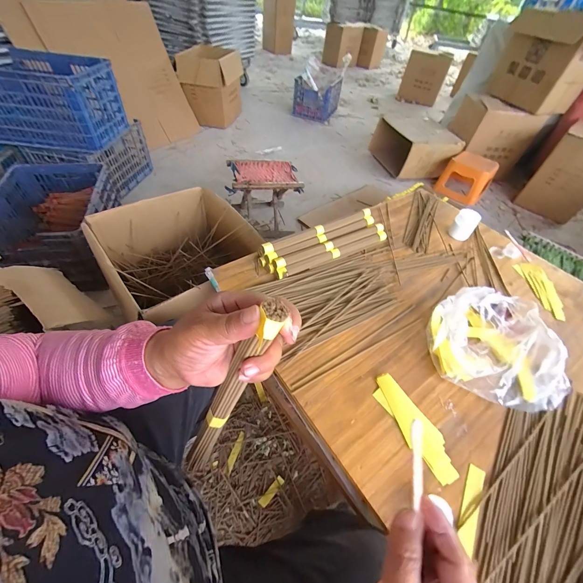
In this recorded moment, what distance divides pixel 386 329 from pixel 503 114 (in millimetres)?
1855

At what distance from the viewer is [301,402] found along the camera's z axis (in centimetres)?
44.4

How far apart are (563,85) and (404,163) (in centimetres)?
86.8

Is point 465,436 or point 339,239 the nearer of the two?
point 465,436

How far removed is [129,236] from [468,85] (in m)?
2.330

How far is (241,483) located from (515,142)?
2.306 meters

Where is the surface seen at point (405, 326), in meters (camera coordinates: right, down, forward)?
(0.230, 0.071, 0.556)

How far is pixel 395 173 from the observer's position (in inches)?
72.23

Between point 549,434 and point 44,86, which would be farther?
point 44,86

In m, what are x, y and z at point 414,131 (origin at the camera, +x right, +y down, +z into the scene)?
(0.763, -0.991, 1.703)

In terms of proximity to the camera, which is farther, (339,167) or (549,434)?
(339,167)

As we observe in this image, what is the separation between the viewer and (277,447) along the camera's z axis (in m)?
0.773

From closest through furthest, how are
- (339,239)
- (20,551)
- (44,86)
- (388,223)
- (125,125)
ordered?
1. (20,551)
2. (339,239)
3. (388,223)
4. (44,86)
5. (125,125)

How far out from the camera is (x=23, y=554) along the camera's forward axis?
0.490 ft

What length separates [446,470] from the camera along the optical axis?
397 mm

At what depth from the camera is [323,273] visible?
62.0 cm

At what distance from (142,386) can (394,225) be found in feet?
2.385

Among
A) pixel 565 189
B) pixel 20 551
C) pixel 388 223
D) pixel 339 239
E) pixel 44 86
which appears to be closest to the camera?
pixel 20 551

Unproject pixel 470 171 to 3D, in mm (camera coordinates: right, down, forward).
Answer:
(1046, -703, 1611)

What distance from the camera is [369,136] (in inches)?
84.28

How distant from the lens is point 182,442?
456 millimetres

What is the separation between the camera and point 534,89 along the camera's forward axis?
1609 millimetres

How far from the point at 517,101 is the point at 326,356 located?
219.5 centimetres
